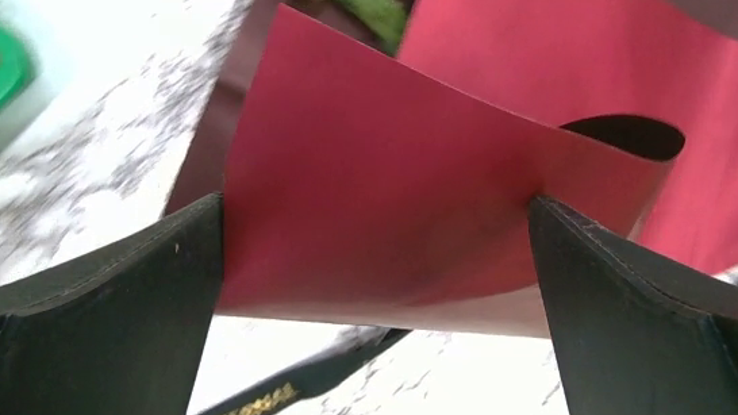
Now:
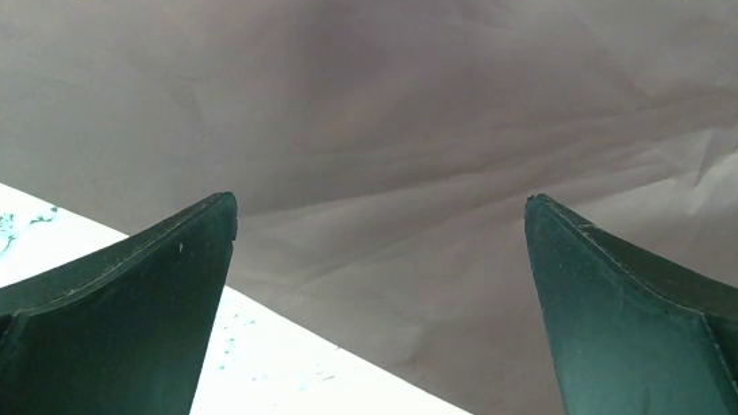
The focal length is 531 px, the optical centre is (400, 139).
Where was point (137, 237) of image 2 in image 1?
on the gripper
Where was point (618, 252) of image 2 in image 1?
on the gripper
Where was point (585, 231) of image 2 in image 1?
on the gripper
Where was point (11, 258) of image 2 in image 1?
out of view
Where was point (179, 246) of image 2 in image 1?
on the gripper
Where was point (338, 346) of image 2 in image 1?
out of view
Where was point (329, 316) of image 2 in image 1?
out of view
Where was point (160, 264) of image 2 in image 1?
on the gripper
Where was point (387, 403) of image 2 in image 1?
out of view
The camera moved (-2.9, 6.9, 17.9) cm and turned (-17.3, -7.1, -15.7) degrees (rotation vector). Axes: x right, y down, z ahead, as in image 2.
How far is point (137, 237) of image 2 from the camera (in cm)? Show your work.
In image 1: it moves with the camera, so can't triangulate
Depth by eye ≈ 10.9 cm
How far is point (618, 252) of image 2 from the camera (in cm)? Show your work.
In image 1: it moves with the camera, so can't triangulate
Depth by eye ≈ 9.9 cm
